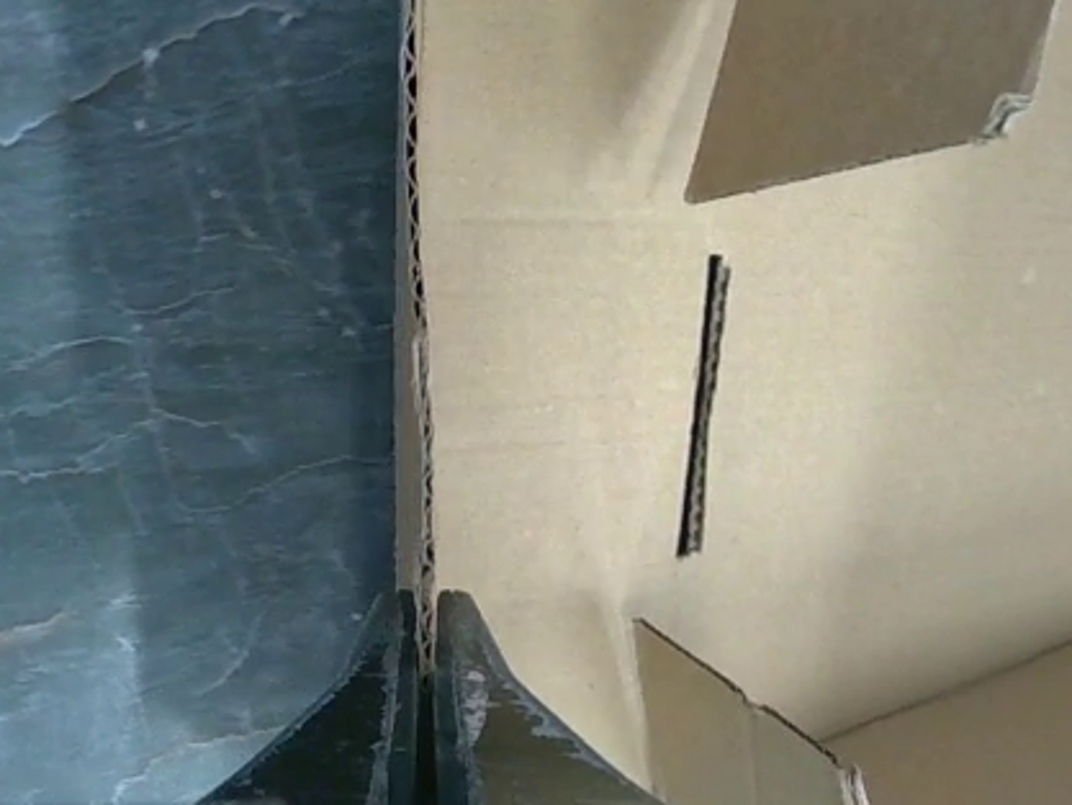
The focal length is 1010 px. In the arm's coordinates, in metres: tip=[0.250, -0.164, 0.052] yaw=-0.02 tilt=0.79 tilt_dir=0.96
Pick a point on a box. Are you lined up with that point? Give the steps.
Box: at (890, 474)
Where the gripper would land if it went straight down: (313, 542)
Offset right in the picture ≈ 0.150 m
Offset up in the picture ≈ -0.005 m (measured in the arm's xy plane; from this camera angle, the point appears above the landing spot)
Picture right, in the arm's axes = (cos(yaw), sin(yaw)) = (cos(-0.02), sin(-0.02)) = (1.000, -0.020)
Picture up, in the arm's axes = (-sin(yaw), cos(yaw)) = (0.020, 1.000)
Move = offset right × picture right + offset up × picture up = 0.150 × (1.000, -0.020) + (-0.005) × (0.020, 1.000) = (0.150, -0.008) m
New position = tip + move = (0.250, -0.164) + (0.150, -0.008) = (0.400, -0.172) m
Length of the move = √(0.150² + (-0.008)²) = 0.150 m
Lined up (within 0.02 m)? 0.150 ≥ 0.02, so no
